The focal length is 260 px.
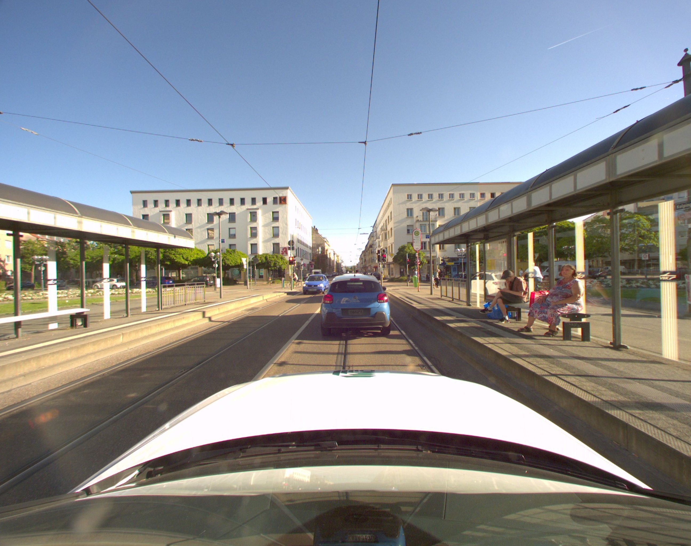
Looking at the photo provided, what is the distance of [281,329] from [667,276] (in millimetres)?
7259

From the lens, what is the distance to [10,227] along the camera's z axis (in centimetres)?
539

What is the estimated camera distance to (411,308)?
9240 mm

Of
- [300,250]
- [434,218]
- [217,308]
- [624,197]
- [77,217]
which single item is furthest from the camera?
[300,250]

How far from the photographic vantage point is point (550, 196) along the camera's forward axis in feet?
12.1

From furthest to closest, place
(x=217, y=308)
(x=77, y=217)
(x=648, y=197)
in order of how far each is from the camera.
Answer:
(x=217, y=308), (x=77, y=217), (x=648, y=197)

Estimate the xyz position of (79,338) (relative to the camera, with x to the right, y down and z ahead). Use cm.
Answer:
(-533, 131, 509)

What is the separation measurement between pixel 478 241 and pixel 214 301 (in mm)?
11648

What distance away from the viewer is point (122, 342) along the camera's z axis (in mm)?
5556

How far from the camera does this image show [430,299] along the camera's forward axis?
441 inches

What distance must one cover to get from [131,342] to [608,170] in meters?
8.46

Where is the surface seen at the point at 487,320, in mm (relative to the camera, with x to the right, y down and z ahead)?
(3290, 1163, 6210)

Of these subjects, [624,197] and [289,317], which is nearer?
[624,197]

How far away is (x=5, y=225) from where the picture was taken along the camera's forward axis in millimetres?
5309

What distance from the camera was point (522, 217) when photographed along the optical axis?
6.23 metres

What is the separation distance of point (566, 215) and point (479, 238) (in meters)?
2.99

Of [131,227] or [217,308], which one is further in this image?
[217,308]

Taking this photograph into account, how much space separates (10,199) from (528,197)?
28.1 feet

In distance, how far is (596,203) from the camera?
14.6 feet

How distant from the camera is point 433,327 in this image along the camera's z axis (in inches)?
251

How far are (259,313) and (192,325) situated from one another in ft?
8.63

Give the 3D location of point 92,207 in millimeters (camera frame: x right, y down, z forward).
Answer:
(-6014, -1465, 6024)

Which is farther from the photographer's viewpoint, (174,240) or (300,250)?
(300,250)
